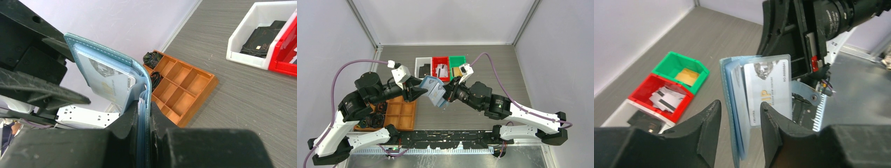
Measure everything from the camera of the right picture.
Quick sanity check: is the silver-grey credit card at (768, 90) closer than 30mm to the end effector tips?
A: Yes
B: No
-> B: No
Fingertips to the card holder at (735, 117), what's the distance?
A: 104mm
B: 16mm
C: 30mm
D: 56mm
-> B: 16mm
